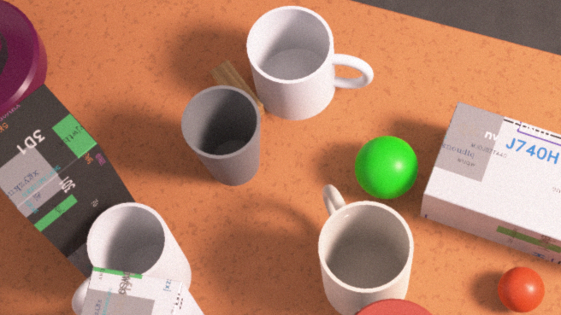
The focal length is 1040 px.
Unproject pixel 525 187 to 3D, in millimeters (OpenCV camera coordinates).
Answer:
(208, 25, 873)

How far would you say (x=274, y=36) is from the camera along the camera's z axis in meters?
0.971

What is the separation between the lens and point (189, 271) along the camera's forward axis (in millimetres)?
925

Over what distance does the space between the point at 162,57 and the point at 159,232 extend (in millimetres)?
201

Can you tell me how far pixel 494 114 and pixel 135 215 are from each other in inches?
12.63

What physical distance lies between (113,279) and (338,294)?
206mm

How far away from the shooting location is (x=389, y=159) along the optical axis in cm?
89.9

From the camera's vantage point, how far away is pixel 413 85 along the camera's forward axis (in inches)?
38.77

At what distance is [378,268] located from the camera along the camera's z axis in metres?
0.919

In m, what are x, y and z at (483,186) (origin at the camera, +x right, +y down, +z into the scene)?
(0.173, 0.025, 0.876)

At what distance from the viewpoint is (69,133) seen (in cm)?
76.9

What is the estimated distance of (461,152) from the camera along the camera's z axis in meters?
0.889

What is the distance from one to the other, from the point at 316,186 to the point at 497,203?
173 millimetres

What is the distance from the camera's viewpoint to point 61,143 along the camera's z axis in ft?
2.515
